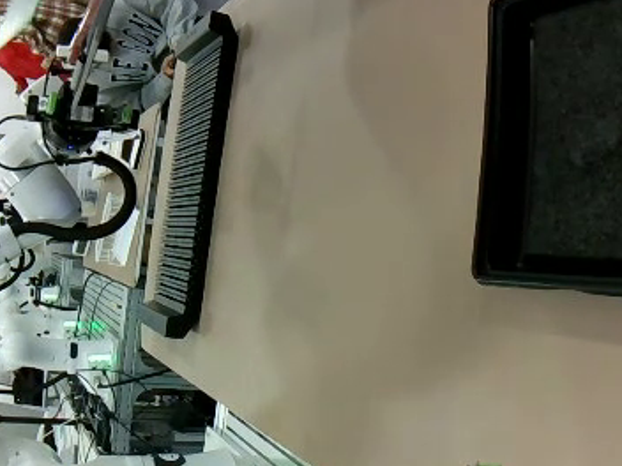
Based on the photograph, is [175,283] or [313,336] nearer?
[313,336]

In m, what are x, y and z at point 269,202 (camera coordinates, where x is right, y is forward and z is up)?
(-0.048, 0.739, 0.036)

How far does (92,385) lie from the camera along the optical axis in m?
2.081

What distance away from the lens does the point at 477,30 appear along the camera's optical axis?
45.2cm

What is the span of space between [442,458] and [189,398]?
7.115 feet

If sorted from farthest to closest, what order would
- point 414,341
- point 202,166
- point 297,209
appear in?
point 202,166
point 297,209
point 414,341

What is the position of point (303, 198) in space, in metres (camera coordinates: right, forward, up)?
(-0.008, 0.663, 0.036)

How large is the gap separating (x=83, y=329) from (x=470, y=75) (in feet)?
8.338

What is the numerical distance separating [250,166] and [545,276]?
52.6cm

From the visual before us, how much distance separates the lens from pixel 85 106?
82.7cm

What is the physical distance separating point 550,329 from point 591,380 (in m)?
0.043

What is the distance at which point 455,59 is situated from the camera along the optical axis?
0.473 meters

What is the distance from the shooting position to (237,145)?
854mm

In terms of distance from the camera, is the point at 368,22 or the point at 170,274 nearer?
the point at 368,22

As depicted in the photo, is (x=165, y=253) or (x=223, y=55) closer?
(x=223, y=55)

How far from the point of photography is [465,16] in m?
0.467

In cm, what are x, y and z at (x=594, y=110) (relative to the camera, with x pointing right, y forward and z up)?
(16.2, 33.5, 7.3)

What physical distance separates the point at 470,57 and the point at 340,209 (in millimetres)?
202

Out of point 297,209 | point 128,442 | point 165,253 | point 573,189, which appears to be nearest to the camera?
point 573,189

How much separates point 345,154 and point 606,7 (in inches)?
12.21

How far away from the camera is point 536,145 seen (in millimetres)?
372

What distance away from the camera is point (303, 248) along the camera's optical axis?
65.3 cm

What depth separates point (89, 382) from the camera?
208.6cm
